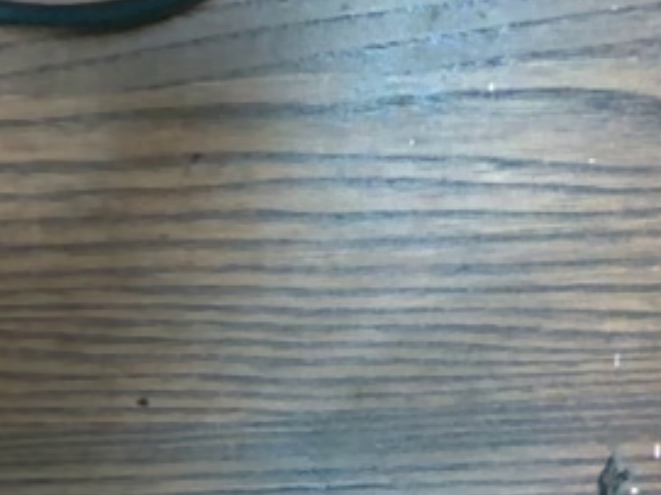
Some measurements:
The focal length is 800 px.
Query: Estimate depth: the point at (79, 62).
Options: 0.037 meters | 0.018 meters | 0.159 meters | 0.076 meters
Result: 0.159 meters
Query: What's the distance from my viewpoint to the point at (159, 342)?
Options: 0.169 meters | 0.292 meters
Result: 0.169 meters
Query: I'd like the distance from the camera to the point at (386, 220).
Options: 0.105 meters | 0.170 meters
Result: 0.170 meters
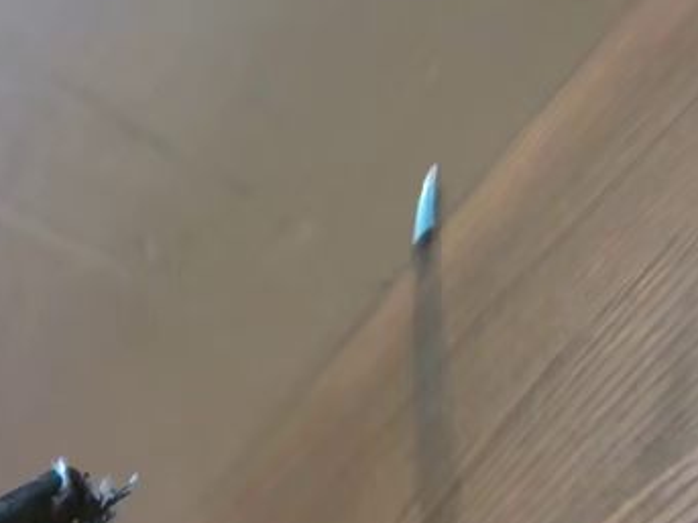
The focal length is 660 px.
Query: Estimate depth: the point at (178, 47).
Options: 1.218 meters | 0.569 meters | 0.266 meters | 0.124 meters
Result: 0.569 meters
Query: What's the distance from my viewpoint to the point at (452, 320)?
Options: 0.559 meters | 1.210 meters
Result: 0.559 meters
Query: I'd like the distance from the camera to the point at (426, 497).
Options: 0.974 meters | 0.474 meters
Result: 0.474 meters
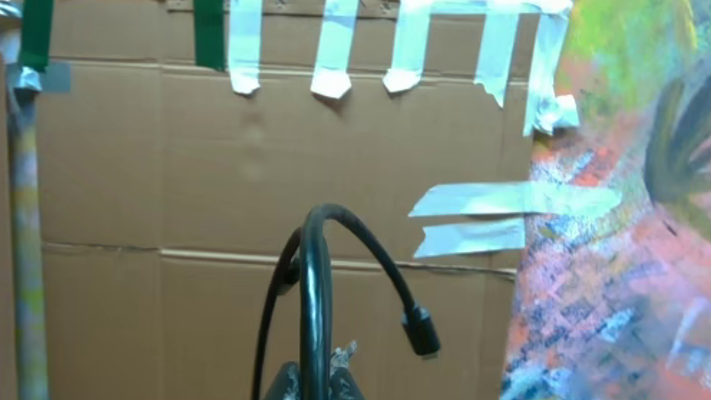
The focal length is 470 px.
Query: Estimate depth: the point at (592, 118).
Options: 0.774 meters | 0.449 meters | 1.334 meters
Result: 0.774 meters
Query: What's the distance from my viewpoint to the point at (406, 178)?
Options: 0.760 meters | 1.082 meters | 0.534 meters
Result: 0.760 meters
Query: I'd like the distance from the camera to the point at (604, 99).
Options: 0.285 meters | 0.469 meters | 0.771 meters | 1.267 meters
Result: 0.771 meters
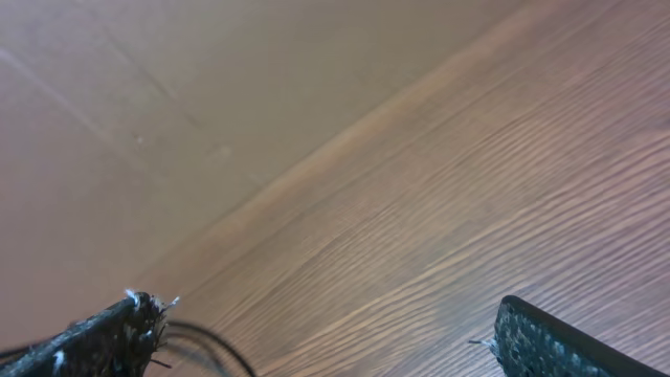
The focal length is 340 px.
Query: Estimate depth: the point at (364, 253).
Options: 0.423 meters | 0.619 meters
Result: 0.423 meters
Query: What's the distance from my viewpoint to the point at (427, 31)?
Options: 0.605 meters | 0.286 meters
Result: 0.605 meters
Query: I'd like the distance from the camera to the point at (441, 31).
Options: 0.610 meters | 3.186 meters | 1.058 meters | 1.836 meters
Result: 0.610 meters
